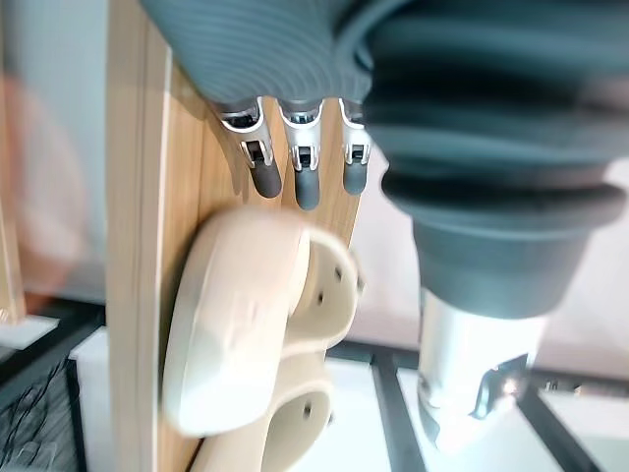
Question: Please identify which of pixel (203,445) and pixel (120,230) is nearest the camera.
1. pixel (120,230)
2. pixel (203,445)
Answer: 1

Question: Depth of the cream slippers near (247,325) from the viewer?
1. 4 centimetres
2. 8 centimetres
Answer: 2

Question: What's the z-distance of pixel (222,301) from the camera?
1. 8 centimetres
2. 14 centimetres
Answer: 1

Question: Estimate how far from the lens pixel (108,205) is.
1. 4 centimetres
2. 3 centimetres
3. 7 centimetres
4. 11 centimetres
Answer: 3

Question: Looking at this photo, what's the depth of pixel (166,253)?
1. 8 centimetres
2. 23 centimetres
3. 4 centimetres
4. 13 centimetres
Answer: 1

